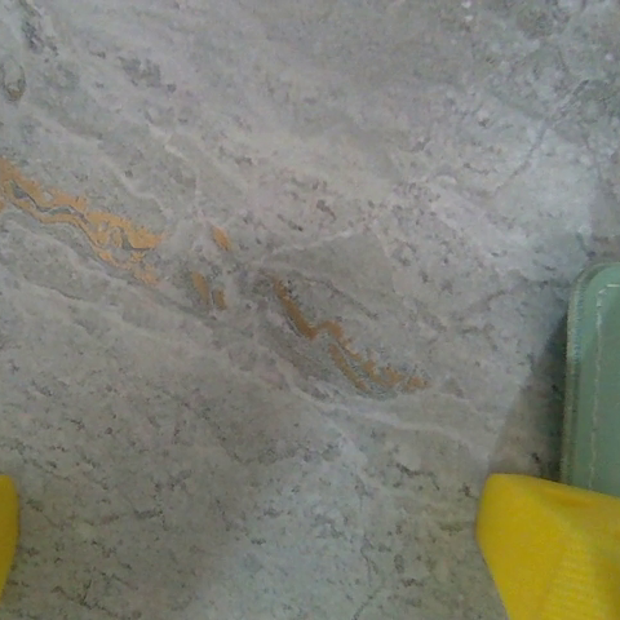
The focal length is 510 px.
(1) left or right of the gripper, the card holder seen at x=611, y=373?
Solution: Right, no doubt.
